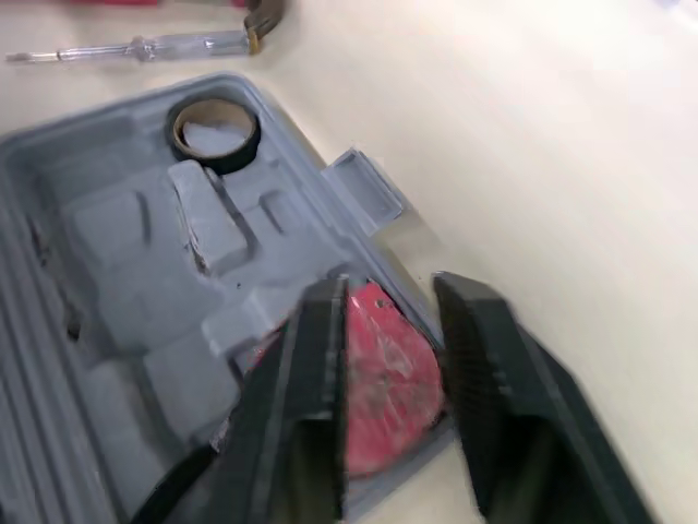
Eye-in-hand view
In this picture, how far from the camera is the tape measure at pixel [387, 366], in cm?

I'd say 14.7 cm.

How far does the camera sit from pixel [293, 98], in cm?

Depth: 24.6 cm.

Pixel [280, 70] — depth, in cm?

Close to 25.7 cm.

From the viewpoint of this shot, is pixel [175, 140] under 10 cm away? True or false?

false

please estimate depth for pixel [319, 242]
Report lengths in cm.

Looks like 18.3 cm.

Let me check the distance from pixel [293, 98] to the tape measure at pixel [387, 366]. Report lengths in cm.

I'd say 16.9 cm.

